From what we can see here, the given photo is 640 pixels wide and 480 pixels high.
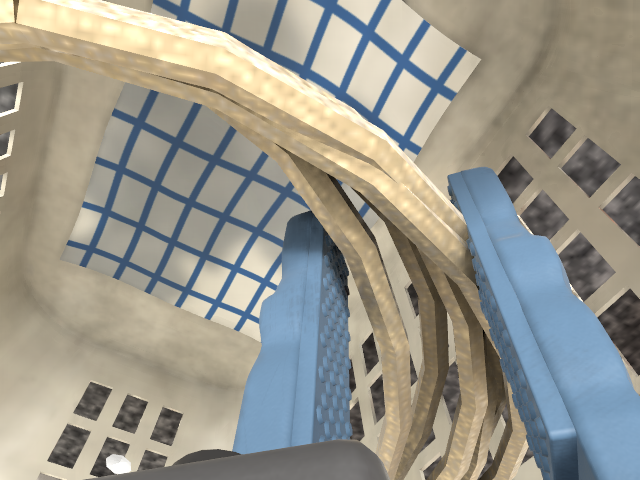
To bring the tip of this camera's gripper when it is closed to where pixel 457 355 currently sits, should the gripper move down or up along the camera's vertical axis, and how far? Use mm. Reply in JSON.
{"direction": "down", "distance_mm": 32}

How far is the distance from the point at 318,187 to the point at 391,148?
0.67 inches

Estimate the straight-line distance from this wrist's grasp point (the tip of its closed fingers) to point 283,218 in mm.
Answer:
243

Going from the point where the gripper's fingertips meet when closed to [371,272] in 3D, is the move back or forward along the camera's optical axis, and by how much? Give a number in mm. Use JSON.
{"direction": "back", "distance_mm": 28}

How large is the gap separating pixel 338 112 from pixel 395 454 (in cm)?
11.2

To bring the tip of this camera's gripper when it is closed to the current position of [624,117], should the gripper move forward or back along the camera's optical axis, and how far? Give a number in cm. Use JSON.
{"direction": "forward", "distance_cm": 9.9}

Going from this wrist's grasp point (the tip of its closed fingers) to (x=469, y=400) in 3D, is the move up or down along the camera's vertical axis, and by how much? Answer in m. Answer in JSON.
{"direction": "down", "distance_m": 0.047}

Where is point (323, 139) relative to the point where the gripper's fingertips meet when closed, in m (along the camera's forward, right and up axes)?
(-0.048, -0.005, 0.017)

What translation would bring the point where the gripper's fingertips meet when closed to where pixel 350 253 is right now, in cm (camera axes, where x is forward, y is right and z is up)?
(-3.0, 0.1, -0.4)

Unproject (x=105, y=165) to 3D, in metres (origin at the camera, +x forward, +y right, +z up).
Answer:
(0.360, -0.159, 0.055)

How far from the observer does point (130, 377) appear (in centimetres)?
45.6

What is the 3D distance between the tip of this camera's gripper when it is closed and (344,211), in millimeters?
35

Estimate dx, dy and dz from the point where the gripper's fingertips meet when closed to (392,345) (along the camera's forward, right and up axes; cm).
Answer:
(-1.6, 1.2, -2.7)

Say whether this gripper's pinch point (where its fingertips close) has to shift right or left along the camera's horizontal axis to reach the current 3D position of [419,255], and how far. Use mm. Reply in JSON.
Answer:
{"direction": "right", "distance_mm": 19}

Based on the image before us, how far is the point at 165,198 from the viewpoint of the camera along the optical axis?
37.2 centimetres

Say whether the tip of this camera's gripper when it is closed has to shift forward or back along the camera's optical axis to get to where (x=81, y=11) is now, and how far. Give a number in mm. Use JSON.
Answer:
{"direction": "back", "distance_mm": 61}

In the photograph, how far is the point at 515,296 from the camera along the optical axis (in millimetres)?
84

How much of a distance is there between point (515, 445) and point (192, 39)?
0.488 ft

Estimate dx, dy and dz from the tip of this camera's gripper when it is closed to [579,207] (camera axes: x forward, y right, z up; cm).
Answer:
(10.5, 12.4, 1.5)

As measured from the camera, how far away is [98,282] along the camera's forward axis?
1.386 feet
